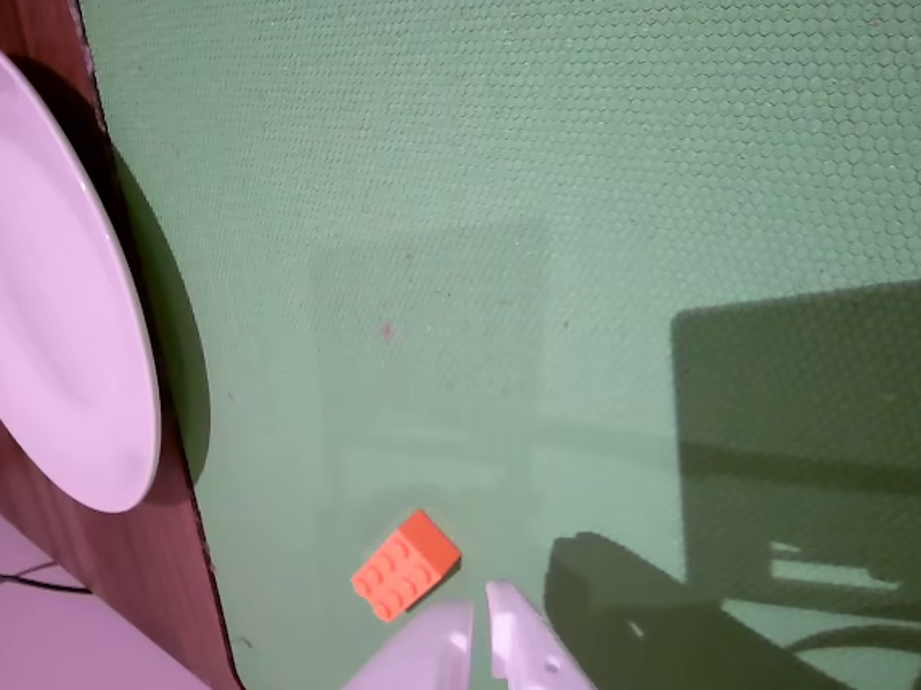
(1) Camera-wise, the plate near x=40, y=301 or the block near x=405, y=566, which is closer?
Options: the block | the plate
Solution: the block
